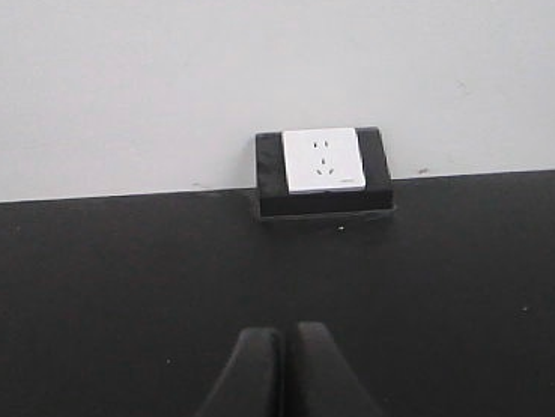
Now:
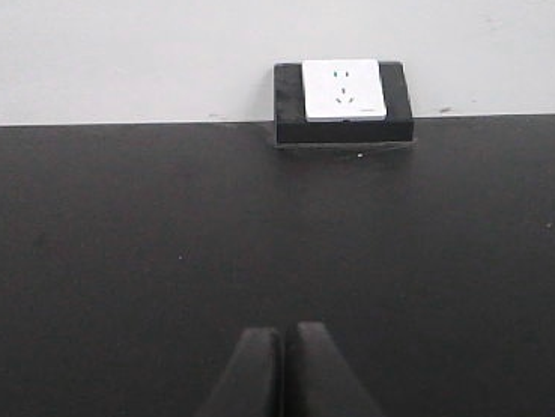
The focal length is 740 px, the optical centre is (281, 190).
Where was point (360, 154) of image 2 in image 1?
[341, 226]
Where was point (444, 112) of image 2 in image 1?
[422, 172]
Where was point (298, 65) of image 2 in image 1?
[278, 135]
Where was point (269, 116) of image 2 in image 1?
[252, 185]
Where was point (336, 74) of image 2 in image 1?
[315, 145]
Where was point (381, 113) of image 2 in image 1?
[360, 184]
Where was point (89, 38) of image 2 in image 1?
[72, 116]
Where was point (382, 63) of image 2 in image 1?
[360, 131]
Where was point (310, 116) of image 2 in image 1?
[292, 189]
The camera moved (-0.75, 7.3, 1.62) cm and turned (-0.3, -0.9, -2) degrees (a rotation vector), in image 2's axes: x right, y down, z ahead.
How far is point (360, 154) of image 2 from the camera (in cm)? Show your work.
Same point in image 1: (341, 226)
Lens distortion: small
With the camera's turn undone = (341, 226) rotated by (0.3, 0.9, 2) degrees = (351, 224)
Shift in y = 224 − 154 = 70 px
Pixels from centre = 224 − 190 = 34 px
Depth = (focal length × move down − pixels from centre × move ahead) ÷ shift = (740 × 7.3 − 34 × 1.62) ÷ 70 = (5402 − 55.08) ÷ 70 = 5346.92 ÷ 70 = 76.4 cm
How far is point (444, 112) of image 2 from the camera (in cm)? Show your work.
Same point in image 1: (422, 172)
Lens distortion: small
With the camera's turn undone = (422, 172) rotated by (0.3, 0.9, 2) degrees = (435, 173)
Shift in y = 173 − 112 = 61 px
Pixels from centre = 173 − 190 = -17 px
Depth = (focal length × move down − pixels from centre × move ahead) ÷ shift = (740 × 7.3 − (-17) × 1.62) ÷ 61 = (5402 − (-27.54)) ÷ 61 = 5429.54 ÷ 61 = 89.0 cm
